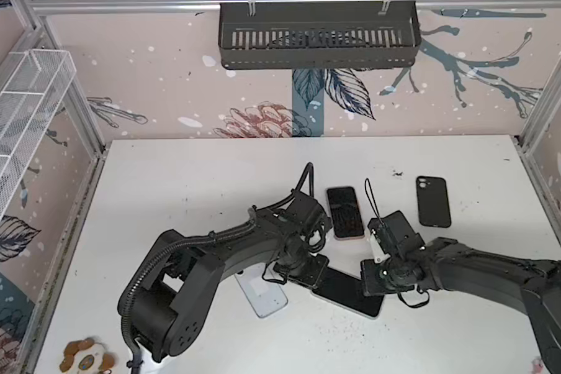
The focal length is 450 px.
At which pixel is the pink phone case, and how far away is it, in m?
(347, 218), 1.085 m
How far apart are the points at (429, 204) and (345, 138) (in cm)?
30.1
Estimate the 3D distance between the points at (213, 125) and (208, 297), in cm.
75.9
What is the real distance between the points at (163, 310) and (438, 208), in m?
0.761
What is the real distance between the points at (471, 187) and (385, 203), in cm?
23.0
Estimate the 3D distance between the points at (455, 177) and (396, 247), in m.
0.488
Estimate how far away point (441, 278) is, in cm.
65.8
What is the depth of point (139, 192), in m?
1.157
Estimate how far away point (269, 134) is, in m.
1.263
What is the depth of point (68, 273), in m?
0.992
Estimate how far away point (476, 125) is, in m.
1.232
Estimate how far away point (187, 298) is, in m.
0.530
